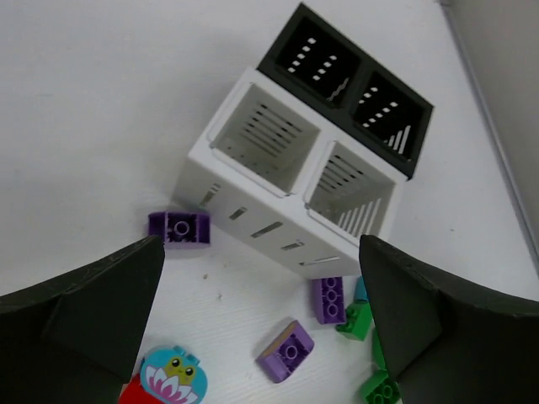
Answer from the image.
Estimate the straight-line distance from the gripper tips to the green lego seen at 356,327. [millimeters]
275 millimeters

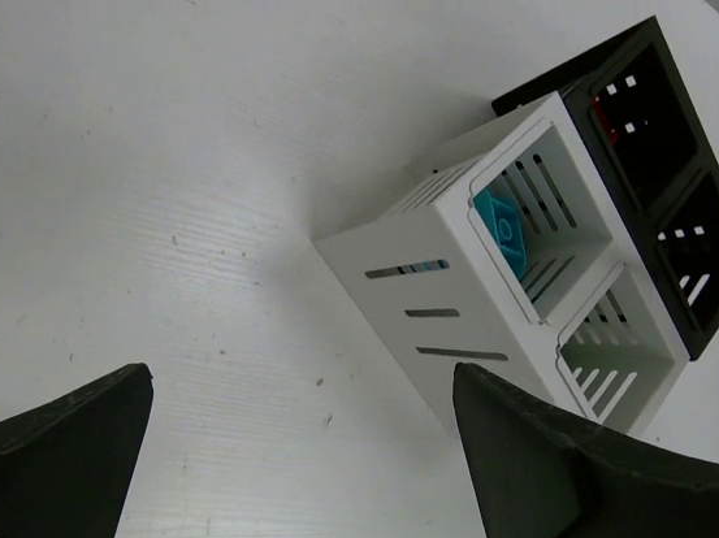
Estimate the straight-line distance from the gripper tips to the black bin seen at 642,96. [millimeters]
320 millimeters

